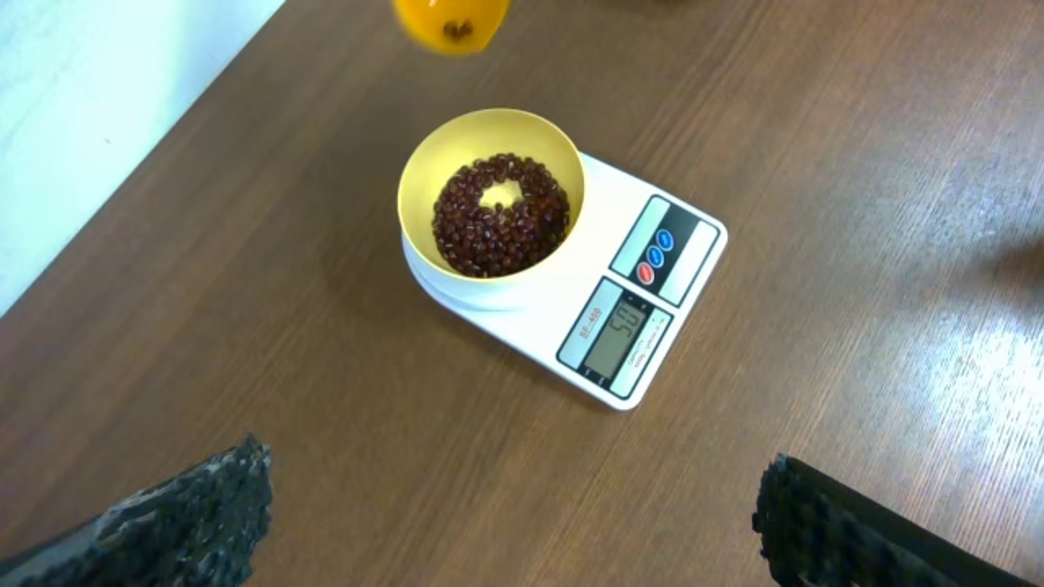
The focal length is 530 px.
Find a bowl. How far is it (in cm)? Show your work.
Position in the image: (483, 132)
Edges: (398, 212), (584, 186)
Apparent size = sqrt((584 - 398)^2 + (212 - 186)^2) = 188 px
Actual size: about 12.0 cm
Depth = focal length * actual size / apparent size = 530 * 12.0 / 188 = 33.8 cm
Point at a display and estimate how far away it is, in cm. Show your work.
Position in the image: (604, 359)
Edges: (597, 371), (634, 307)
Apparent size = sqrt((634 - 597)^2 + (371 - 307)^2) = 74 px
Actual size: about 5.0 cm
Depth = focal length * actual size / apparent size = 530 * 5.0 / 74 = 35.8 cm
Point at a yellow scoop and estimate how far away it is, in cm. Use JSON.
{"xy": [447, 35], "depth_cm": 30.3}
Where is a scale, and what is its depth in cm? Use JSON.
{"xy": [596, 328], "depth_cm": 35.9}
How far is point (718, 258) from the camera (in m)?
0.386
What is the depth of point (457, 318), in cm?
39.5
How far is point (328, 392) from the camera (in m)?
0.389
